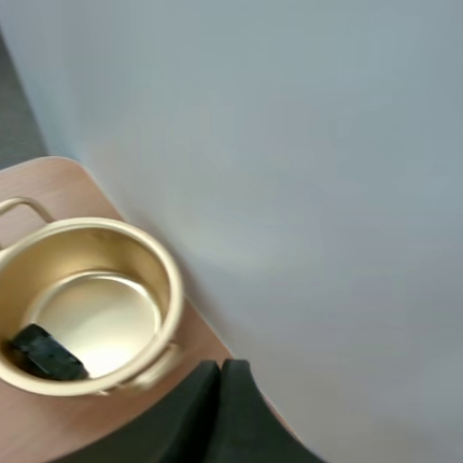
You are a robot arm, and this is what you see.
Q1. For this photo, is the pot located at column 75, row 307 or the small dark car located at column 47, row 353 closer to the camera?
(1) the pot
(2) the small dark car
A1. 2

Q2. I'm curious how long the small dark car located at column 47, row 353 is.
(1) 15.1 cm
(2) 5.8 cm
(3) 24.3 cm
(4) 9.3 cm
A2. 2

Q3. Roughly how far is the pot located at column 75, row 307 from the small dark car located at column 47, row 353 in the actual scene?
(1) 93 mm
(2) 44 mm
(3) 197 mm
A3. 1

